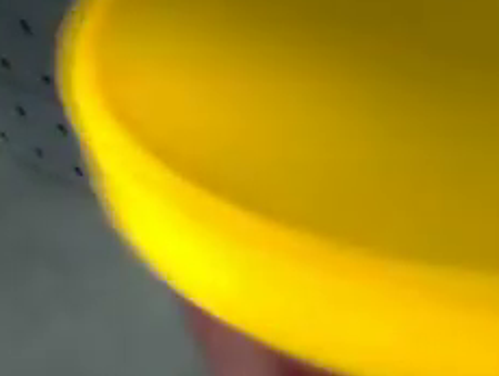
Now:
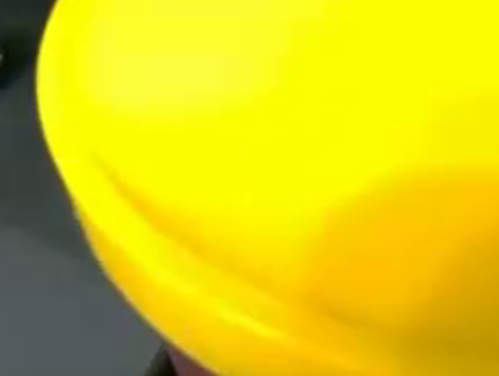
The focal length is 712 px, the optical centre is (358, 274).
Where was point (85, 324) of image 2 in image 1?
out of view
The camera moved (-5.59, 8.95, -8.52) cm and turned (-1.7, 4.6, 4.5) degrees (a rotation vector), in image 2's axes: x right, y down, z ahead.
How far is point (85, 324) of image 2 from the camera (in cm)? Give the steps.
In image 1: out of view, so can't triangulate
Depth by eye ≈ 29.1 cm
